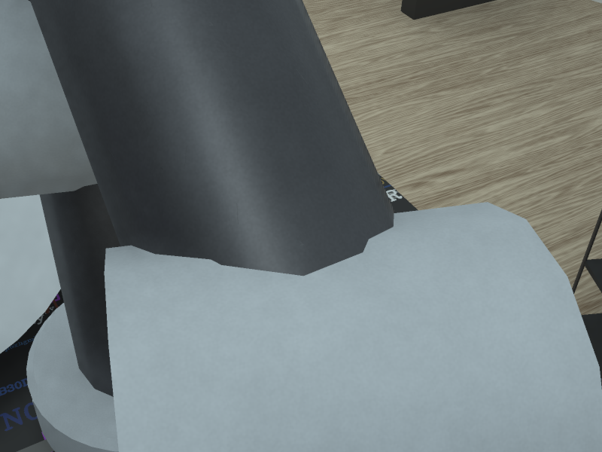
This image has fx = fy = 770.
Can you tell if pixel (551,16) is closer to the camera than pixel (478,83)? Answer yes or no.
No
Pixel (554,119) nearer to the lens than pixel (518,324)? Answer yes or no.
No
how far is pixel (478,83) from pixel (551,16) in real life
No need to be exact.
From pixel (551,16) to pixel (478,83) it is 2 feet.
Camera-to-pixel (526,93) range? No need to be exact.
The distance between the lens and pixel (526,93) is 8 feet.
